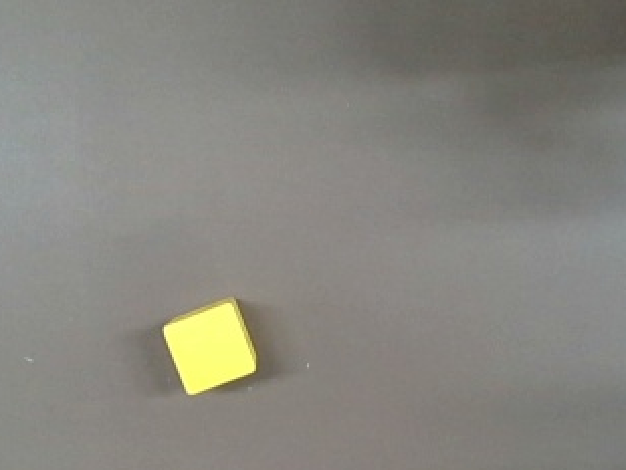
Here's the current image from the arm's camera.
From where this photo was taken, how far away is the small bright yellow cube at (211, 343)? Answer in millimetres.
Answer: 503 millimetres.
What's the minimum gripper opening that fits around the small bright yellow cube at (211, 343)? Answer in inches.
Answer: 1.9 inches.
